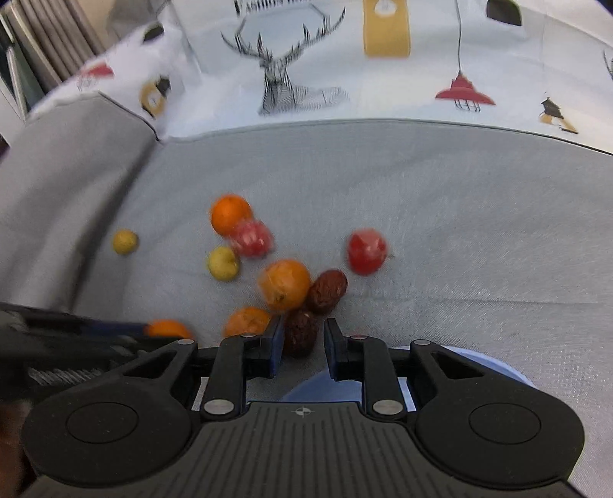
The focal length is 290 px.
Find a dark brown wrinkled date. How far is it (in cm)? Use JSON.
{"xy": [300, 331], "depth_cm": 17.3}
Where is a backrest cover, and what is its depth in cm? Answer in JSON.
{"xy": [413, 72], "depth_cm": 29.9}
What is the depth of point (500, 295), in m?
0.167
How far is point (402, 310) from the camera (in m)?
0.185
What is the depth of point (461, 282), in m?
0.181
